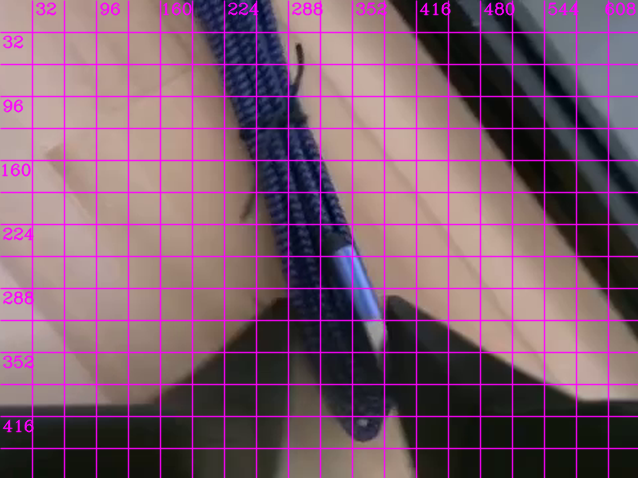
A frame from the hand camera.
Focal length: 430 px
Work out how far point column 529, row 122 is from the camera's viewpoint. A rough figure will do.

Roughly 13 centimetres.

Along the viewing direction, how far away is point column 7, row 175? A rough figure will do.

Roughly 9 centimetres.

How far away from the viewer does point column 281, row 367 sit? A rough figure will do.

Roughly 8 centimetres.

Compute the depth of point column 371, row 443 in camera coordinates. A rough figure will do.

Roughly 11 centimetres.

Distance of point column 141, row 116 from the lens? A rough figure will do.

Roughly 10 centimetres.

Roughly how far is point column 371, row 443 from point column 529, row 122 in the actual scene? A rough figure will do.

Roughly 10 centimetres.

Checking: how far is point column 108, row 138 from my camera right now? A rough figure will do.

Roughly 10 centimetres.

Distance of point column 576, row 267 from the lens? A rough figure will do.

Roughly 14 centimetres.

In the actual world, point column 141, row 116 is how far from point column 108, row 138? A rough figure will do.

Roughly 1 centimetre.

